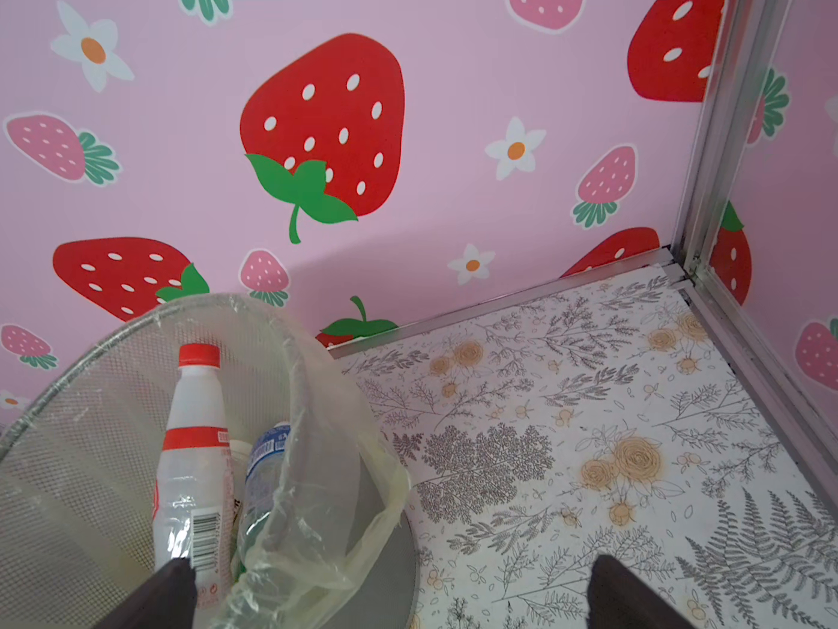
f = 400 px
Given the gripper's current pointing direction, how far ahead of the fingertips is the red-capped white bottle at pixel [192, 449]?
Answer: 0.176 m
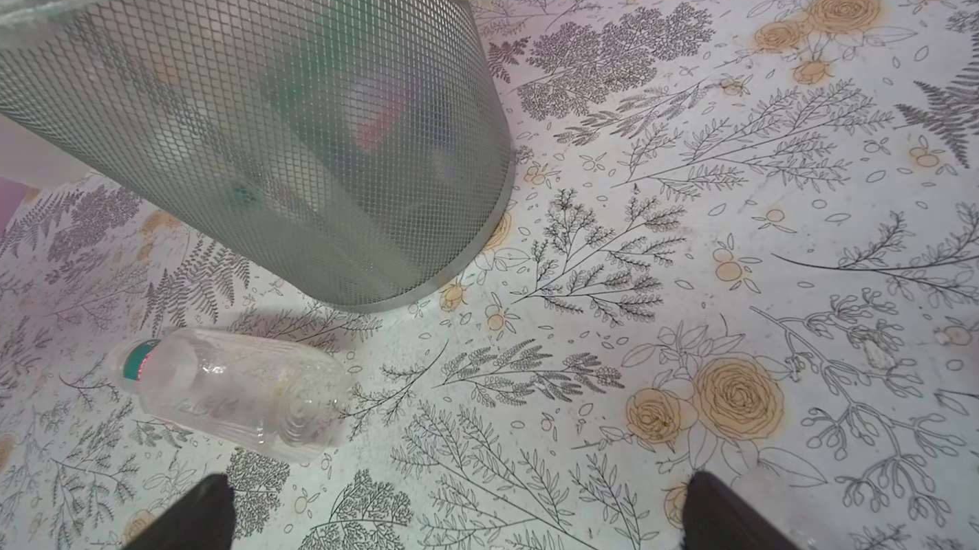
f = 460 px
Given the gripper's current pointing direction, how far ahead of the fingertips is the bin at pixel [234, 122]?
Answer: 0.123 m
